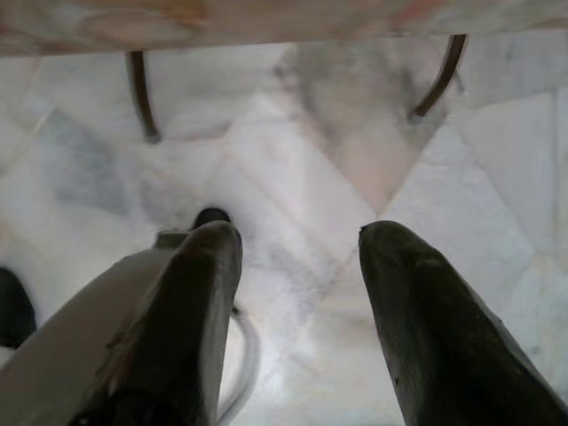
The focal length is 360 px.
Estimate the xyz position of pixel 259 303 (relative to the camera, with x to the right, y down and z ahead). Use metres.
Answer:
(-0.039, 0.171, 0.645)

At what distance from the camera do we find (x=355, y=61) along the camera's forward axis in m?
0.64

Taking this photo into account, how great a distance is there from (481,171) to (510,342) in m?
0.73

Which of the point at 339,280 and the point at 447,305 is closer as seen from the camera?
the point at 447,305

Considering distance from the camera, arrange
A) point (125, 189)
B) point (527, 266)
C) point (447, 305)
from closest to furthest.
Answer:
point (447, 305)
point (125, 189)
point (527, 266)

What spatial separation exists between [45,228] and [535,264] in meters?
0.94

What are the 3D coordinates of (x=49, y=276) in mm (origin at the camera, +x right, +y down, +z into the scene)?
(-390, 114, 596)

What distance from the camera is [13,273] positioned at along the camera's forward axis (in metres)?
0.59

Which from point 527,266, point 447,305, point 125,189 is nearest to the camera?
point 447,305

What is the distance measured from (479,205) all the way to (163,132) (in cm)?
61.5

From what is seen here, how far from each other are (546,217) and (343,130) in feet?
1.55

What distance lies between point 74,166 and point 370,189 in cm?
51.6

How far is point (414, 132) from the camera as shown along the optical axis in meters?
0.67

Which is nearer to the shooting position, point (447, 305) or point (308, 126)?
point (447, 305)

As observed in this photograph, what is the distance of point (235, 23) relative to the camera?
0.32m

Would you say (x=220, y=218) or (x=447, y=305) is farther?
(x=220, y=218)

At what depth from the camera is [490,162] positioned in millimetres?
698

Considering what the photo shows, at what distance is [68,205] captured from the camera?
0.59 meters

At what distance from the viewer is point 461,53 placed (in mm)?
523

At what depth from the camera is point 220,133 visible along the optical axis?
0.62 m

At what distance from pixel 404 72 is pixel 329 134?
0.601 ft

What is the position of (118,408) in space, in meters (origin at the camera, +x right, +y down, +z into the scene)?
(-0.026, 0.032, 0.057)

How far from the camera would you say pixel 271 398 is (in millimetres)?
660
